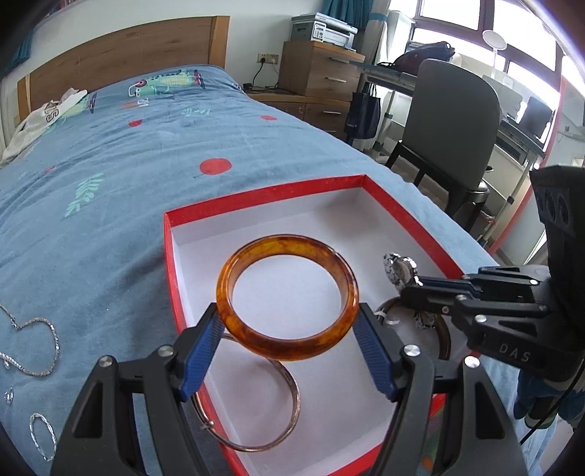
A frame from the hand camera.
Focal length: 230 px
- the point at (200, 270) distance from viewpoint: 6.5 inches.
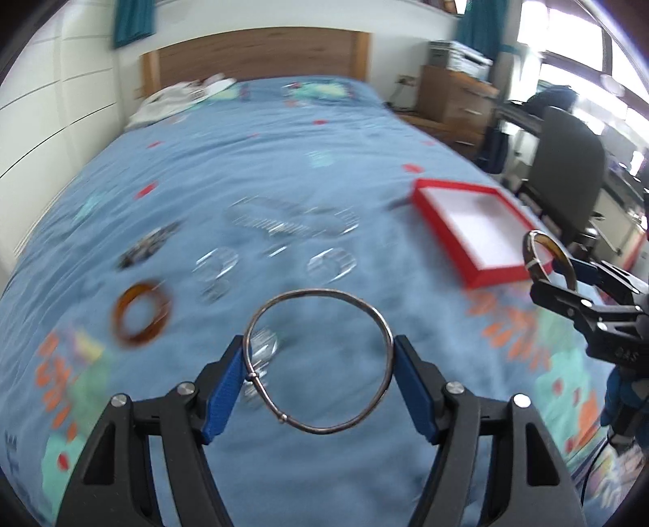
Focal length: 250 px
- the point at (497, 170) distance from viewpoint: 53.8 inches.
